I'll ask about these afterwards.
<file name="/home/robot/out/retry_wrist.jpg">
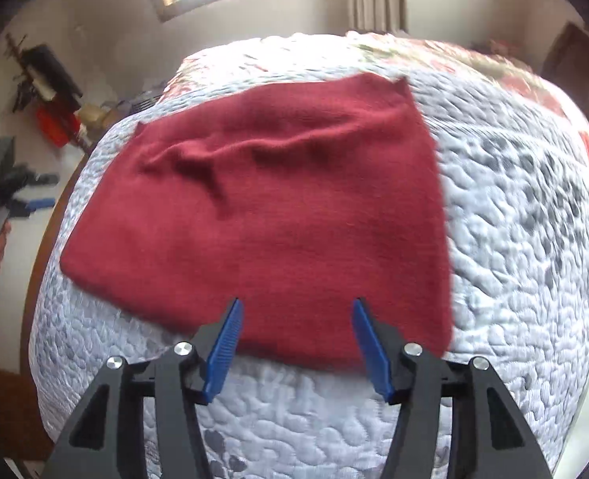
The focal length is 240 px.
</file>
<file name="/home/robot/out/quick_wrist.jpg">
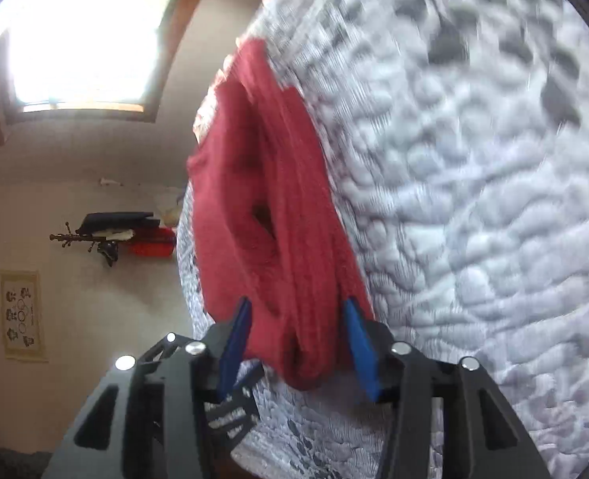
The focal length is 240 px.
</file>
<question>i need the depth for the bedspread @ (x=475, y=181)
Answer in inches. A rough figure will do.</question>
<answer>3 inches.</answer>
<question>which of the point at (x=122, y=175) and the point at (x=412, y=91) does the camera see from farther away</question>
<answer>The point at (x=122, y=175).</answer>
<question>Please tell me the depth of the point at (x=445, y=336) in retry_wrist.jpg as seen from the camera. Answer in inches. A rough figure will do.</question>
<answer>6 inches.</answer>
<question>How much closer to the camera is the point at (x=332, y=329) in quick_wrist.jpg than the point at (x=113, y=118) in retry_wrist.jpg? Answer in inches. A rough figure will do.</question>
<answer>59 inches.</answer>
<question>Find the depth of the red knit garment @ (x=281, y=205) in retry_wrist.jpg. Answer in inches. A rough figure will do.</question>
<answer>9 inches.</answer>
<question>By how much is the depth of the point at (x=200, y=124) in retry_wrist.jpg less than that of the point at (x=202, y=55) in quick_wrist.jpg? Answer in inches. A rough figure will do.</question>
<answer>38 inches.</answer>
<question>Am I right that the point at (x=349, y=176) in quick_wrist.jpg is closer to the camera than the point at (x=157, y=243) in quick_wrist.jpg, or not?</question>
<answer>Yes.</answer>
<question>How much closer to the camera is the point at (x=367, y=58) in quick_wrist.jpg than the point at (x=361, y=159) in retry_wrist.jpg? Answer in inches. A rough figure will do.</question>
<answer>5 inches.</answer>
